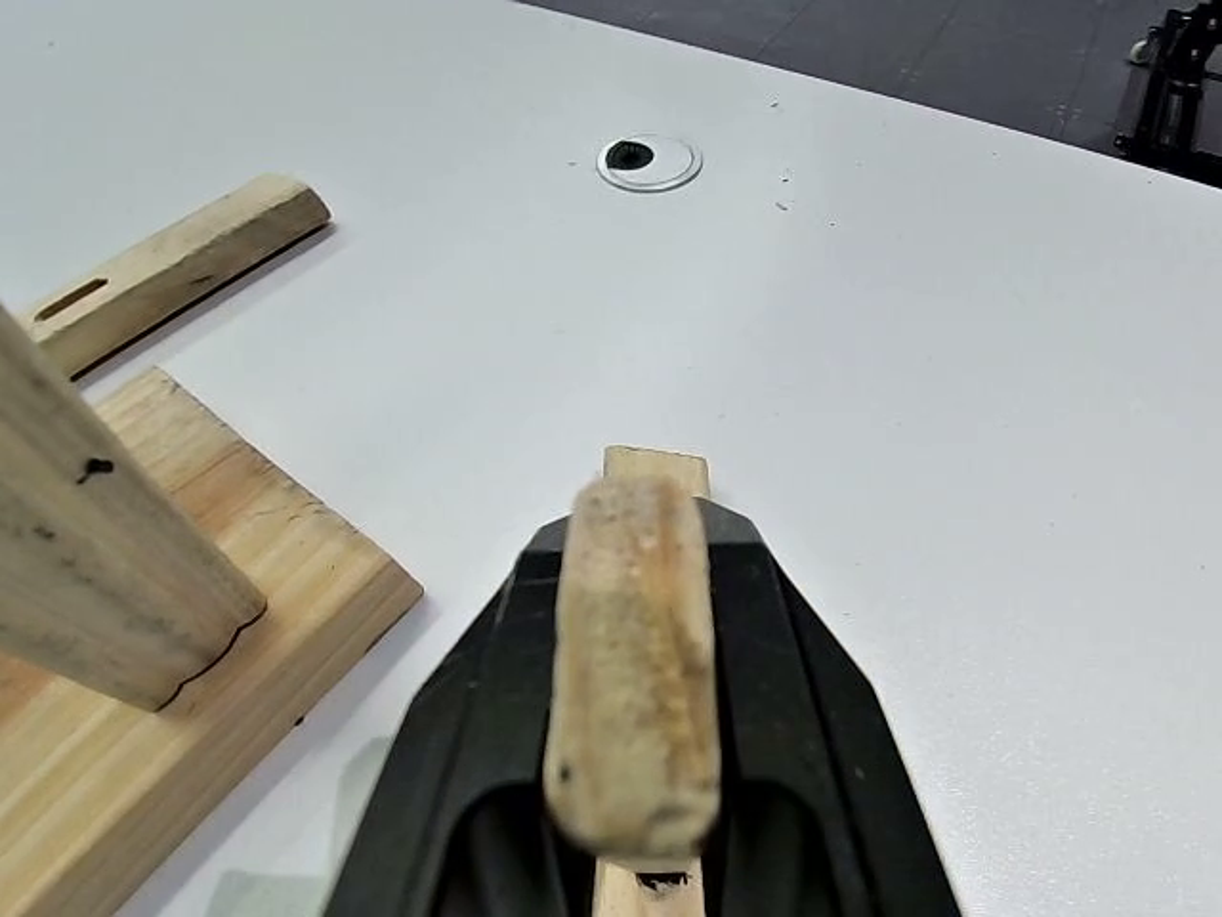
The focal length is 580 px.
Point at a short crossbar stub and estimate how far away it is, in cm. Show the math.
Location: (631, 652)
Opposite edges: (552, 682), (716, 682)
Span in the image = 716 - 552 = 164 px
Physical span ~ 1.7 cm
Depth = focal length * physical span / span in the image = 580 * 1.7 / 164 = 6.0 cm
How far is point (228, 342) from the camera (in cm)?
24.4
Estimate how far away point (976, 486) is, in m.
0.193
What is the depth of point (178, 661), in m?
0.138
